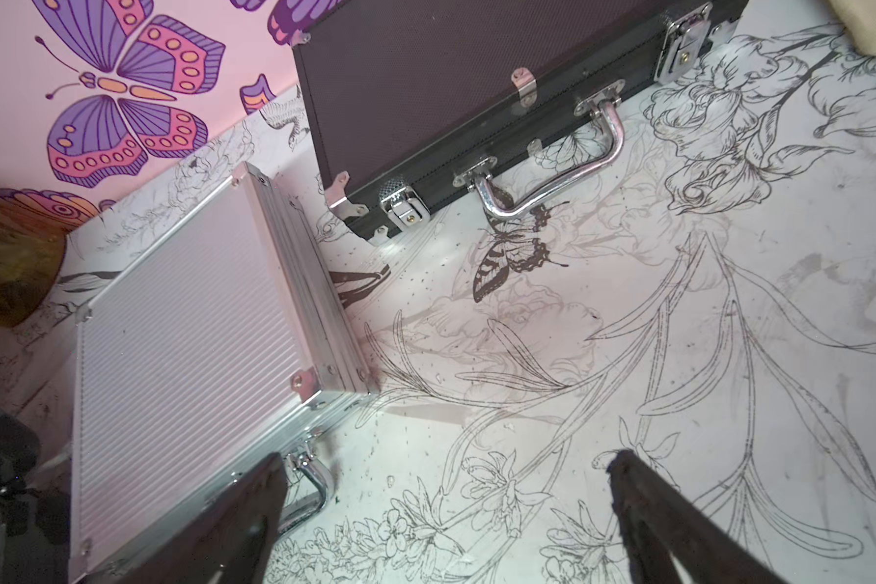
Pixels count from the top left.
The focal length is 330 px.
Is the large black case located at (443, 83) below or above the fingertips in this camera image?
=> Above.
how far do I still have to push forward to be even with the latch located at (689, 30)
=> 0.187 m.
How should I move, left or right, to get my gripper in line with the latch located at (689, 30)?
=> Right.
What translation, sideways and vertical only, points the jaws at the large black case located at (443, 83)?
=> 0.004 m to the left; 0.102 m up.
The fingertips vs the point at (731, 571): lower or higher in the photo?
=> Higher.
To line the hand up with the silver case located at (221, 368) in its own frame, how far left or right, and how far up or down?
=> 0.154 m to the left; 0.060 m down.
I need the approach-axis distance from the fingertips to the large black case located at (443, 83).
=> 0.203 m.
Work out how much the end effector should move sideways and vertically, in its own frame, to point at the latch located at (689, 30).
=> 0.148 m to the right; 0.128 m up.
